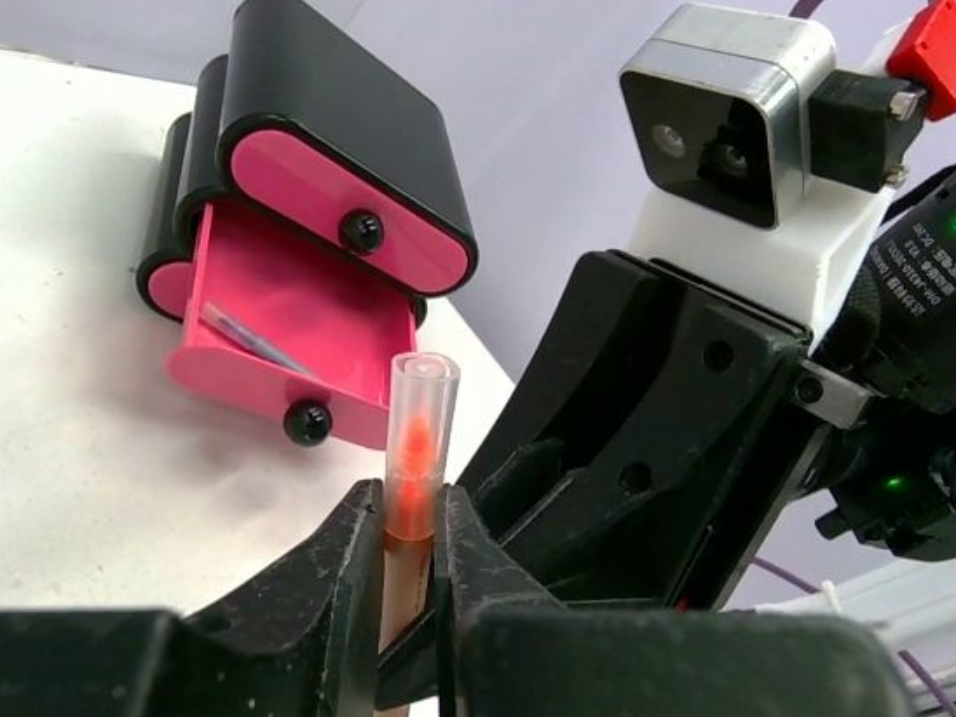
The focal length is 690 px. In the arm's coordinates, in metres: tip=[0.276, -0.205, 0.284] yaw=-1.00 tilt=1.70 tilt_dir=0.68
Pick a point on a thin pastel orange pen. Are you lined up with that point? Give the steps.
Thin pastel orange pen: at (410, 461)
Going straight down, the gripper lands at: (412, 500)
Gap right in the image ≈ -0.009 m
Gap up in the image ≈ -0.003 m
Image right, in the arm's axes = (cos(yaw), sin(yaw)) = (cos(-1.00), sin(-1.00)) = (0.540, -0.841)
Image up, in the arm's axes = (-sin(yaw), cos(yaw)) = (0.841, 0.540)
Move = gap right * image right + gap up * image up = -0.009 * (0.540, -0.841) + (-0.003) * (0.841, 0.540) = (-0.007, 0.006) m
Goal = tip + move = (0.276, -0.205) + (-0.007, 0.006) = (0.269, -0.199) m
Length of the move = sqrt((-0.007)^2 + 0.006^2) = 0.009 m
Lined up (within 0.02 m)? 0.009 < 0.02, so yes
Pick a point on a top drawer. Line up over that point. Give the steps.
Top drawer: at (349, 187)
Going straight down, the gripper lands at: (412, 500)
Gap right in the image ≈ 0.000 m
Gap up in the image ≈ 0.323 m
Image right, in the arm's axes = (cos(yaw), sin(yaw)) = (cos(-1.00), sin(-1.00)) = (0.540, -0.841)
Image up, in the arm's axes = (-sin(yaw), cos(yaw)) = (0.841, 0.540)
Move = gap right * image right + gap up * image up = 0.000 * (0.540, -0.841) + 0.323 * (0.841, 0.540) = (0.272, 0.174) m
Goal = tip + move = (0.276, -0.205) + (0.272, 0.174) = (0.548, -0.031) m
Length of the move = sqrt(0.272^2 + 0.174^2) = 0.323 m
Lined up before the move (within 0.02 m)? 0.323 >= 0.02, so no
